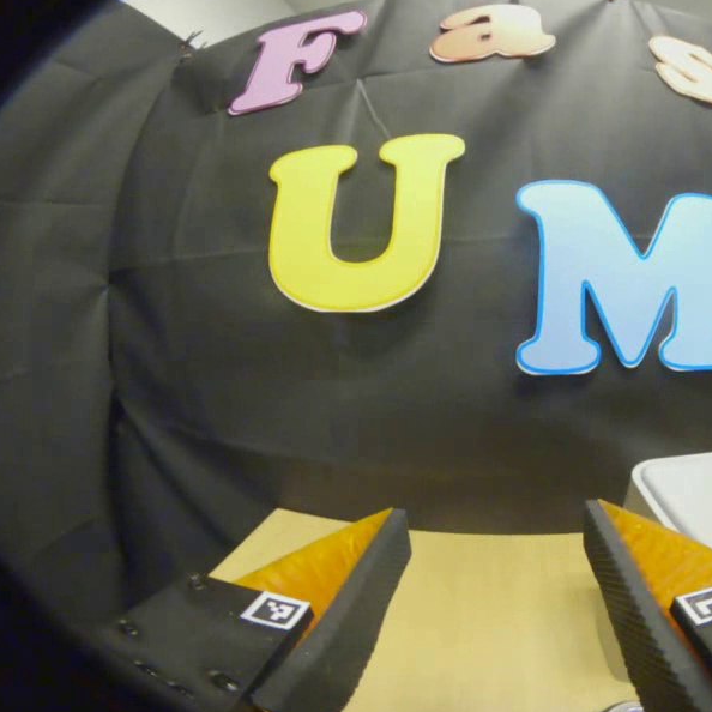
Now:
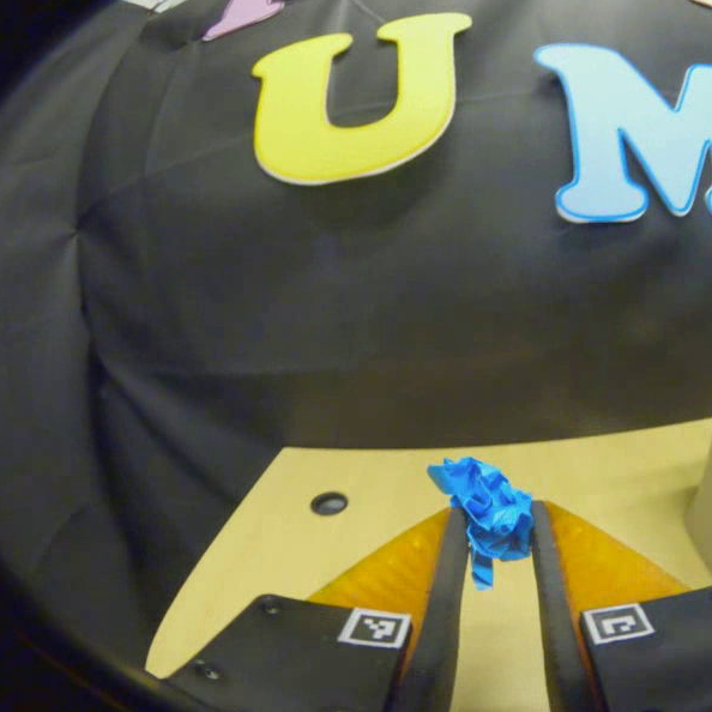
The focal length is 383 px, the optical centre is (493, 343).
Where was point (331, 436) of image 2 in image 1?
[314, 512]
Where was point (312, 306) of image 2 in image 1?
[310, 408]
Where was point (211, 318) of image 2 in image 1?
[223, 399]
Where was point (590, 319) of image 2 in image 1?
[541, 446]
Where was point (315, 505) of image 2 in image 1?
hidden
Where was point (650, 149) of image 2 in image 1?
[611, 301]
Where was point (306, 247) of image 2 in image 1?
[309, 359]
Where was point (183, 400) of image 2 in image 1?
[189, 457]
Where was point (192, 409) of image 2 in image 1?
[196, 466]
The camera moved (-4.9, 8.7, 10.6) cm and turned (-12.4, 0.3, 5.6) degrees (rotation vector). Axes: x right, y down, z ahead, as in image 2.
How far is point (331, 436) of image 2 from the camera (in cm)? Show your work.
In image 1: (314, 512)
Lens distortion: too large to triangulate
Estimated depth ~ 59.7 cm
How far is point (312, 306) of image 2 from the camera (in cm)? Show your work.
In image 1: (310, 408)
Lens distortion: too large to triangulate
Estimated depth ~ 51.1 cm
